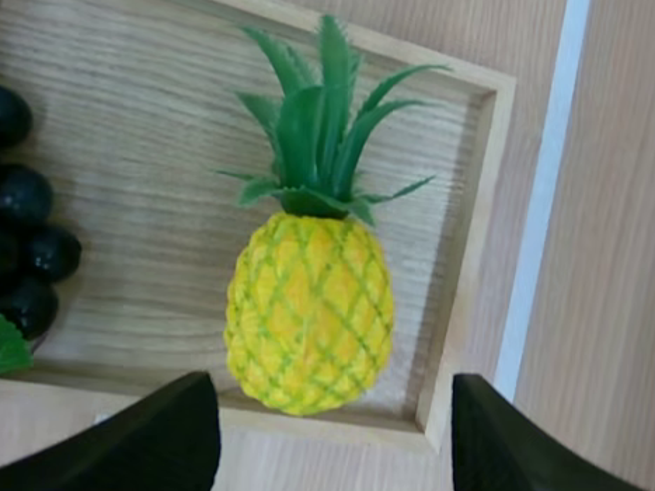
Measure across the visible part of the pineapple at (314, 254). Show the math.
True size: about 11.7 cm
Edges: (291, 412), (346, 38)
Size in pixels = sqrt((346 - 291)^2 + (412 - 38)^2) = 378 px
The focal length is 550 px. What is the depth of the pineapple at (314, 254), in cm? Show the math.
Distance from the camera = focal length * true size / size in pixels = 550 * 11.7 / 378 = 17.0 cm
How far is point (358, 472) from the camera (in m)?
0.241
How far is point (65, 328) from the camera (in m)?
0.200
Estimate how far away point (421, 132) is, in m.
0.232
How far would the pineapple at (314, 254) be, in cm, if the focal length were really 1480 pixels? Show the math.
Distance from the camera = focal length * true size / size in pixels = 1480 * 11.7 / 378 = 45.8 cm
